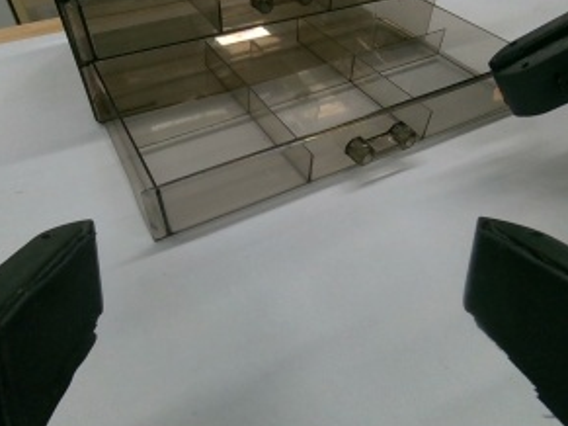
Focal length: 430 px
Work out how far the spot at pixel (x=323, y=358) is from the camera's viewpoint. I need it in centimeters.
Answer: 15.0 centimeters
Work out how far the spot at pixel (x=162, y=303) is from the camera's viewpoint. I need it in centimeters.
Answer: 16.2 centimeters
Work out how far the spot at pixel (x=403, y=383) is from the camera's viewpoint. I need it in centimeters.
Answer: 14.5 centimeters
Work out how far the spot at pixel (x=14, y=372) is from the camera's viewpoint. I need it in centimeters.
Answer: 5.7 centimeters
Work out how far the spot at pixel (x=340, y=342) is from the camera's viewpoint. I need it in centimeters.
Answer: 15.4 centimeters
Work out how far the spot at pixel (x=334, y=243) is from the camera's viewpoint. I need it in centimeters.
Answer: 18.6 centimeters
